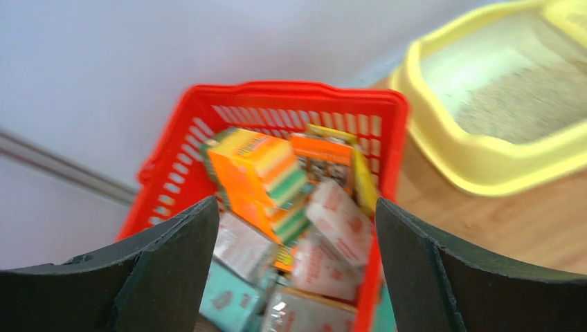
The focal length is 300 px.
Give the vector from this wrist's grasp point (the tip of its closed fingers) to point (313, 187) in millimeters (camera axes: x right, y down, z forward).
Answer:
(23, 10, 294)

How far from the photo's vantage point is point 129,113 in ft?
1.651

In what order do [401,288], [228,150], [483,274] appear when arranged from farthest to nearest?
[228,150] → [401,288] → [483,274]

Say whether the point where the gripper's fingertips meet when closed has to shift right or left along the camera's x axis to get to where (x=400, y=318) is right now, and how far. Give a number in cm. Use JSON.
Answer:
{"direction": "right", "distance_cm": 3.9}

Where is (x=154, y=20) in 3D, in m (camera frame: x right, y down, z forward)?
(-0.198, -0.204, 0.407)

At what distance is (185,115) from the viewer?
43.5 cm

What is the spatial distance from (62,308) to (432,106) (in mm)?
437

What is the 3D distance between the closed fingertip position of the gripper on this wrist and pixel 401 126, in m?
0.209

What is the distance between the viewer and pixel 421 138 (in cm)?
45.3

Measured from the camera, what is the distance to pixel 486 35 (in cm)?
53.2

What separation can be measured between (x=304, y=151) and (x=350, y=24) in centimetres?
27.3

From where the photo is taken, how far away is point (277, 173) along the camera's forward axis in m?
0.413

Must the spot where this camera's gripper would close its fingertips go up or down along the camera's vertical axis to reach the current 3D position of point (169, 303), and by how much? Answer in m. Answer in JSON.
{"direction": "down", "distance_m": 0.024}

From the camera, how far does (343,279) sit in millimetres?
392

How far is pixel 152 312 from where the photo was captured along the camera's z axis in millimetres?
81

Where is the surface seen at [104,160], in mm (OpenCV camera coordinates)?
(-363, -15, 554)

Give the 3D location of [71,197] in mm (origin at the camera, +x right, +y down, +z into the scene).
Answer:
(-395, 50, 514)

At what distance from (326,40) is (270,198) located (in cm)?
32.3

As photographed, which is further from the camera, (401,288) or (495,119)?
(495,119)

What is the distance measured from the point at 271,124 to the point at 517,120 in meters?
0.417

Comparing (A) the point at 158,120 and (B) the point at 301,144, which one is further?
(A) the point at 158,120

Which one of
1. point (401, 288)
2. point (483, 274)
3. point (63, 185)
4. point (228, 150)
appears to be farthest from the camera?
point (63, 185)

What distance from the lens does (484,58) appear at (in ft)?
1.867

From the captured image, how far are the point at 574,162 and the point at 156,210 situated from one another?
0.559 meters

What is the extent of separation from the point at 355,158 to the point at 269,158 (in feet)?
0.379

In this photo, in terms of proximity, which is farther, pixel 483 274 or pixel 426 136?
pixel 426 136

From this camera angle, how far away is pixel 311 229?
427mm
